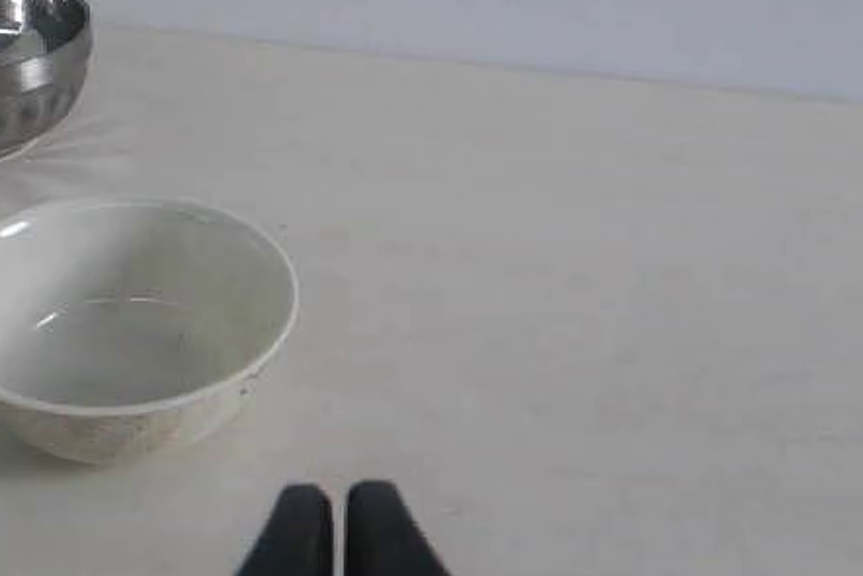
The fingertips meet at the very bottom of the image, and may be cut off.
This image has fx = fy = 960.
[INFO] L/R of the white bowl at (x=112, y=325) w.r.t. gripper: left
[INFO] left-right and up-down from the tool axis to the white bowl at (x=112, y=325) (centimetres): left by 9, down by 8
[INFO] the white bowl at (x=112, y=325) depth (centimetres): 40
